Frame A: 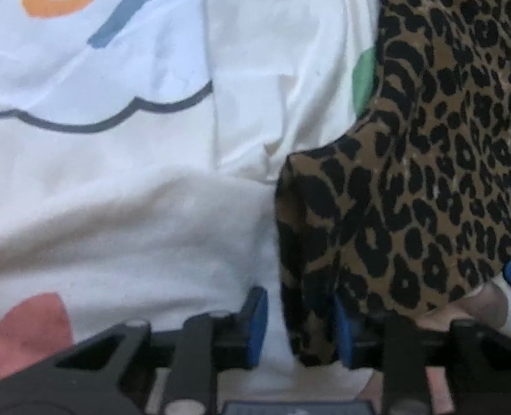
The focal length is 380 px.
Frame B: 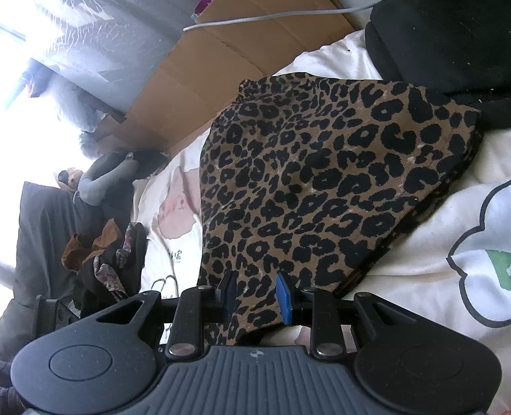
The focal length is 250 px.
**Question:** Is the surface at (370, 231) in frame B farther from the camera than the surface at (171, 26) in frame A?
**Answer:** Yes

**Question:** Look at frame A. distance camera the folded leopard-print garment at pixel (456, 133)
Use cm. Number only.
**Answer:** 19.9

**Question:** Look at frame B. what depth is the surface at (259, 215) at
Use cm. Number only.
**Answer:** 28.0

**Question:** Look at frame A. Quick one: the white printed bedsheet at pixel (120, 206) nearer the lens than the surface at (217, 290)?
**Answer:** Yes

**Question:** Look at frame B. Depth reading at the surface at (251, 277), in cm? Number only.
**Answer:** 24.8

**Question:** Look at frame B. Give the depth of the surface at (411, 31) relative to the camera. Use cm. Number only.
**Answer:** 18.3

